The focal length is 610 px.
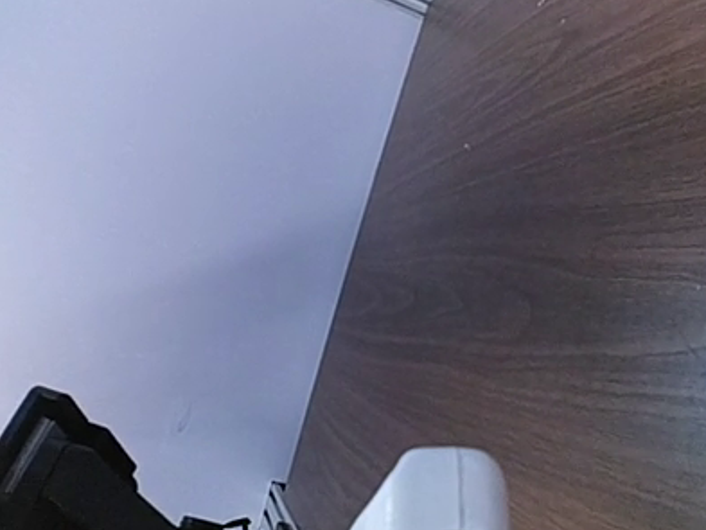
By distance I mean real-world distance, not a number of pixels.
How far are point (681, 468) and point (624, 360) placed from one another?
6.3 centimetres

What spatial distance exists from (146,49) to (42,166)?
210 mm

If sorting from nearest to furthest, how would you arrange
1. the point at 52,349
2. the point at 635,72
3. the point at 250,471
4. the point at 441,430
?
1. the point at 635,72
2. the point at 441,430
3. the point at 52,349
4. the point at 250,471

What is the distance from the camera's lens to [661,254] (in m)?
0.247

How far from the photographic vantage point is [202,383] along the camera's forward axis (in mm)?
769

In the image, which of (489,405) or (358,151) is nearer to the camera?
(489,405)

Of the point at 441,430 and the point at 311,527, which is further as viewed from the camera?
the point at 311,527

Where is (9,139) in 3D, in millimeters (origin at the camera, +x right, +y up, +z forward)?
(-459, 162, 713)

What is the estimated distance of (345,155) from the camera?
0.826m

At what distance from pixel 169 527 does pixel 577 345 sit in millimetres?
215

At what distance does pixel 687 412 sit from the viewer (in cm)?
20.6

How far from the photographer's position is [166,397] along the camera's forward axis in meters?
0.756

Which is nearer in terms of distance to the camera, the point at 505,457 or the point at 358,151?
the point at 505,457

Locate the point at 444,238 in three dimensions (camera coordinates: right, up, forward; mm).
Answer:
(75, 22, 495)

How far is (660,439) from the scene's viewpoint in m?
0.215

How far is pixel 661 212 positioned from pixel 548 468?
0.134m

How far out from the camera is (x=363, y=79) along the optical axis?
2.749 feet

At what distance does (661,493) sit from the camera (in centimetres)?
20.4

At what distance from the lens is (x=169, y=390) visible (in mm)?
758

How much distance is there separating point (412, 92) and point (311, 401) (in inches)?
15.94

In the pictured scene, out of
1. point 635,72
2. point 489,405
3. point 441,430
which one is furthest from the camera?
point 441,430

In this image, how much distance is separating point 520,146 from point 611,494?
0.258 meters

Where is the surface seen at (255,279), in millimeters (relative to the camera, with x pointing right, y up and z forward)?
(-127, -19, 791)
